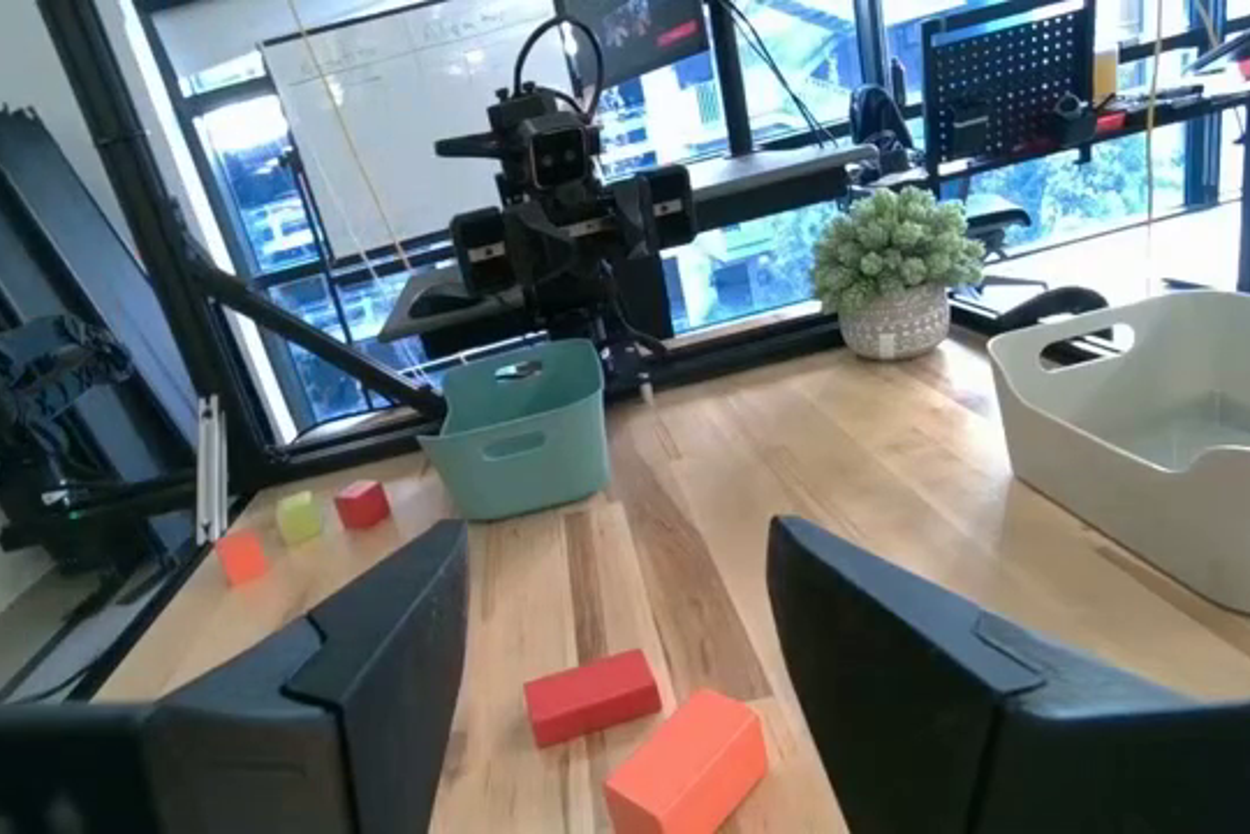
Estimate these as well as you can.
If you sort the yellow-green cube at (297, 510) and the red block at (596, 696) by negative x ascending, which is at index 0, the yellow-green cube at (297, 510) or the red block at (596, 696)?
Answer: The red block.
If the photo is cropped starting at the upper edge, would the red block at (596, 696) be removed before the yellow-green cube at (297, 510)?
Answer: No.
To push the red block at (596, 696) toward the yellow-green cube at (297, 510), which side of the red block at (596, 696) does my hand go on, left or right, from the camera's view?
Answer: Right.
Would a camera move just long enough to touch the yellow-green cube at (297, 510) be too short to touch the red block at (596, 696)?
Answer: No.
